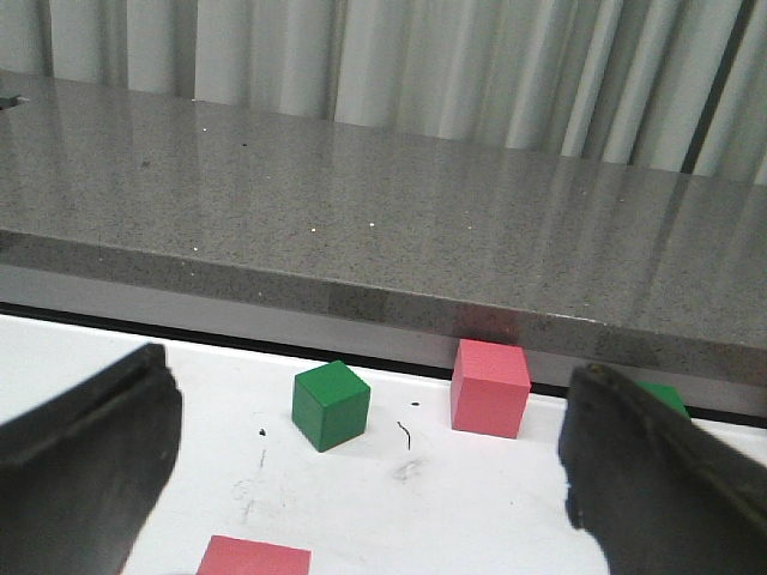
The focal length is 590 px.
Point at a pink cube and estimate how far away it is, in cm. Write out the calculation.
Position in the image: (491, 377)
Edge pixels: (483, 432), (497, 343)
Size in the image = sqrt((497 - 483)^2 + (432 - 343)^2) = 90 px
Real size: about 8.2 cm
Depth = focal length * real size / size in the image = 590 * 8.2 / 90 = 53.8 cm
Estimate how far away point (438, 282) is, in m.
0.59
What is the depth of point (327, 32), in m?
1.10
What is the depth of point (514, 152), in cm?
109.3
